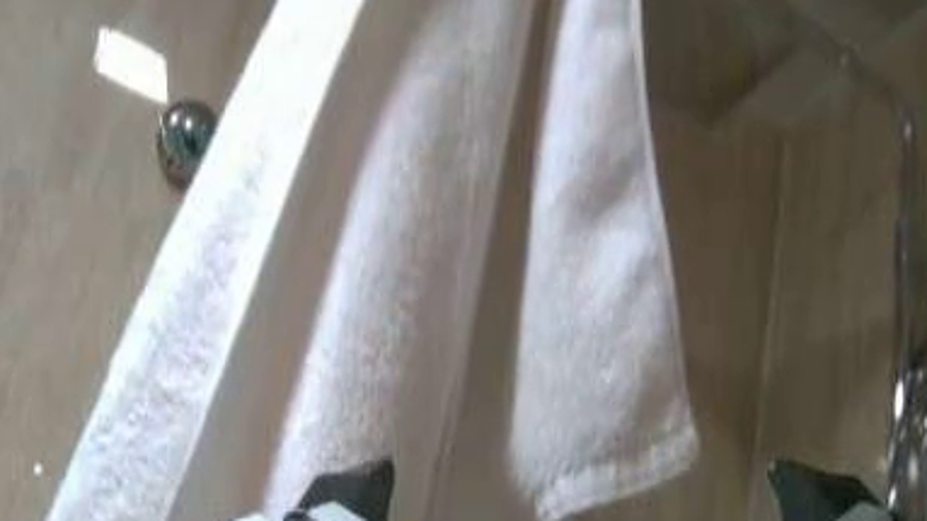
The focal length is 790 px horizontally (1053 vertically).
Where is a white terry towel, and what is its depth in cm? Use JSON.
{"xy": [429, 165], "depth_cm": 44.1}
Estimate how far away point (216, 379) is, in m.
0.366
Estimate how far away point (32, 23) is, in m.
1.066
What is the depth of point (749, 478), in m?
1.319
